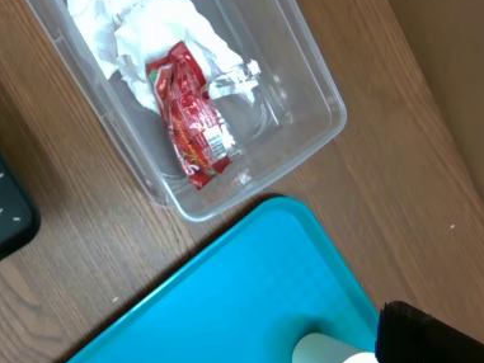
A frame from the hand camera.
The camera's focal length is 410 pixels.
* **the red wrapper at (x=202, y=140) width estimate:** 0.05 m
